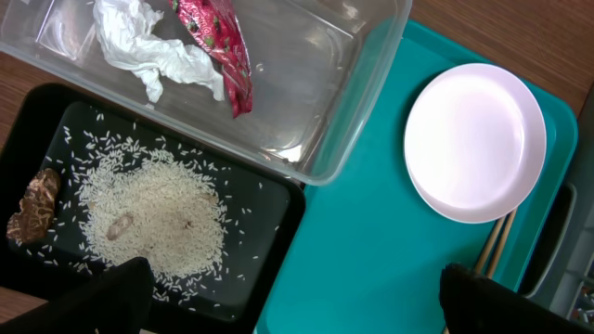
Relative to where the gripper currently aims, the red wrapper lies 8.6 cm left and 7.7 cm up.
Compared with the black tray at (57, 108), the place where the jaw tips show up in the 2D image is lower.
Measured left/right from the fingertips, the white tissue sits 13.9 cm left.
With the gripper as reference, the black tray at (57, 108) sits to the left.
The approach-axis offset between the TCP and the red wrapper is 24.5 cm.
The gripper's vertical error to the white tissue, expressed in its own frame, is 4.5 cm up.
